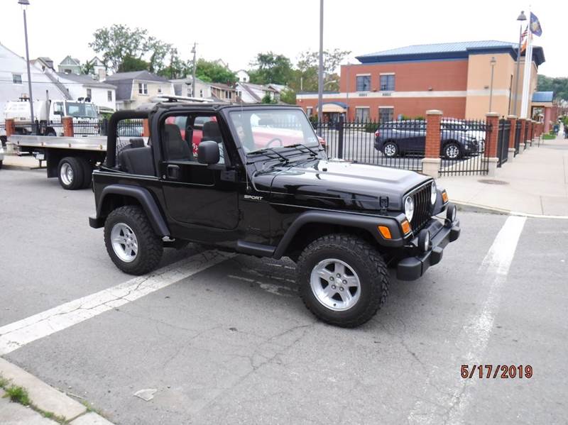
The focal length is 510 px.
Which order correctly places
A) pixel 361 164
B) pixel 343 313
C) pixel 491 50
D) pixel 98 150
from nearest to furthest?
pixel 343 313, pixel 361 164, pixel 98 150, pixel 491 50

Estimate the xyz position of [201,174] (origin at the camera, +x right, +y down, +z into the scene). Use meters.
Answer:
(-0.81, -0.38, 5.08)

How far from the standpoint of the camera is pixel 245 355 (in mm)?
3977

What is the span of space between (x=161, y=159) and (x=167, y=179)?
9.0 inches

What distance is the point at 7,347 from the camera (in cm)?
409

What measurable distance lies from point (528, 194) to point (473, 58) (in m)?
46.6

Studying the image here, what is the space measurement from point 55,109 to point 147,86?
1540 inches

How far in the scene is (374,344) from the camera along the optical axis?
4.16 meters

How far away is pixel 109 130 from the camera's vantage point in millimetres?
5996

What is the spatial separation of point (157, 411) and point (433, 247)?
8.84 feet

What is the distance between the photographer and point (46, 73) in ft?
178

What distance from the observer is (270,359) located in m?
3.91

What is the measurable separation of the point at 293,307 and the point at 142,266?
6.08ft

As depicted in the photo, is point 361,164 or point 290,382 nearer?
point 290,382

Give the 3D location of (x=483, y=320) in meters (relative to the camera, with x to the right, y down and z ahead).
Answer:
(1.81, 0.98, 4.64)

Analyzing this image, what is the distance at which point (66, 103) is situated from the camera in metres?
27.0

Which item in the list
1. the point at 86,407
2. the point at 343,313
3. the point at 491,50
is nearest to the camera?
the point at 86,407

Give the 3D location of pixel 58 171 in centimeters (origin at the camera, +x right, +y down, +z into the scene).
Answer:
(-557, -102, 1264)

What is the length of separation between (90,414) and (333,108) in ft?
195

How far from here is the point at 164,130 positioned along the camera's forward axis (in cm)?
535

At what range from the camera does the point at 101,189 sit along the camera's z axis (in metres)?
5.99

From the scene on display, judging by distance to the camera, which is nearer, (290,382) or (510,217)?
(290,382)
